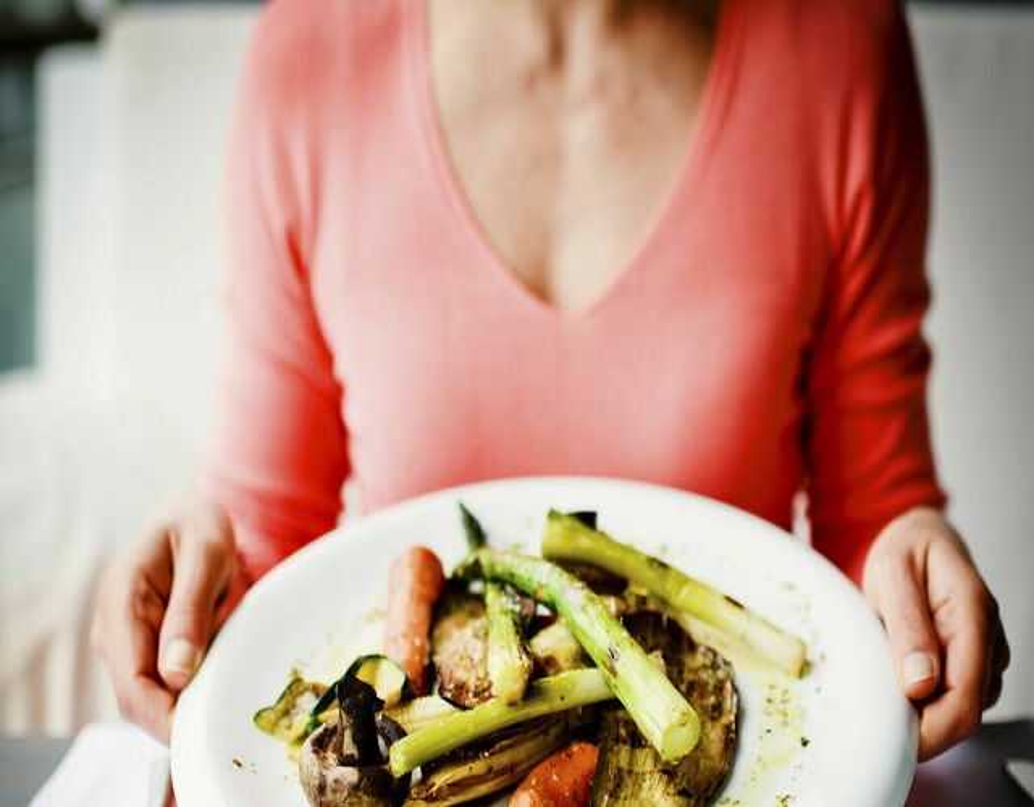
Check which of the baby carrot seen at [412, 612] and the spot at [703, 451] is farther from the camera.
the spot at [703, 451]
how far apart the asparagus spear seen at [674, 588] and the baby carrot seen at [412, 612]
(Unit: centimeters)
9.3 cm
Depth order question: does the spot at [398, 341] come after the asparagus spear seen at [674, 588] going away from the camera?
yes
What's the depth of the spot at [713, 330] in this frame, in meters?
0.699 m
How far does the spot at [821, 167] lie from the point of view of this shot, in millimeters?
706 mm
